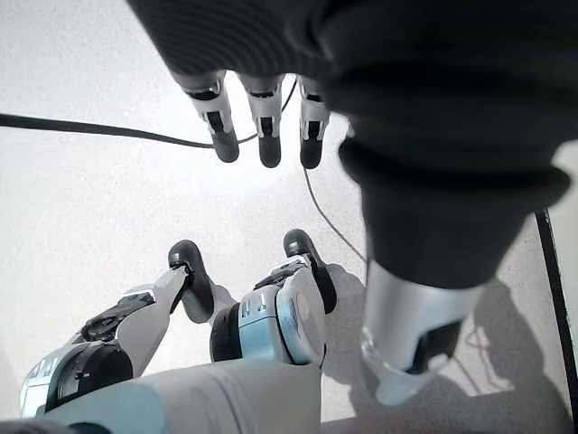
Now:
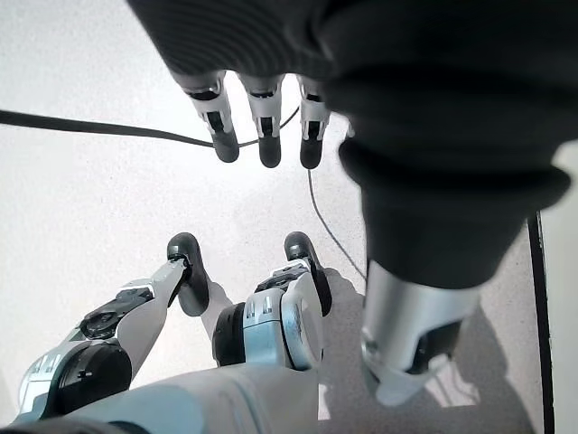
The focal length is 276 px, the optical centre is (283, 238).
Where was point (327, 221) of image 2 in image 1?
[329, 217]
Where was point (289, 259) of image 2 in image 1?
[288, 256]
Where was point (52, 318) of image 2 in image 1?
[64, 336]
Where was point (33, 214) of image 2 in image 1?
[39, 235]
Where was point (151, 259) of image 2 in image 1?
[154, 269]
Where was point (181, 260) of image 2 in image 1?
[183, 267]
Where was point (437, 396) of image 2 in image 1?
[456, 386]
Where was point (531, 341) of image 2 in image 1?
[549, 321]
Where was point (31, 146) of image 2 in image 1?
[31, 169]
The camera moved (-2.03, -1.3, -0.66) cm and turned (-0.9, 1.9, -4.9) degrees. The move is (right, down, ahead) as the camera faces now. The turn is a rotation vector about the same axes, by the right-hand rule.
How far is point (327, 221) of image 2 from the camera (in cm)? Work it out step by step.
In image 1: (329, 217)
Lens distortion: small
Without the rotation = (329, 217) rotated by (0.9, -1.9, 4.9) degrees = (322, 216)
Parallax in x = 322 - 327 = -5 px, too small to triangulate
Estimated depth ~ 60.3 cm
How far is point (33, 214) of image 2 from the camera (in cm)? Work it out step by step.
In image 1: (39, 235)
Lens distortion: too large to triangulate
Estimated depth ~ 72.1 cm
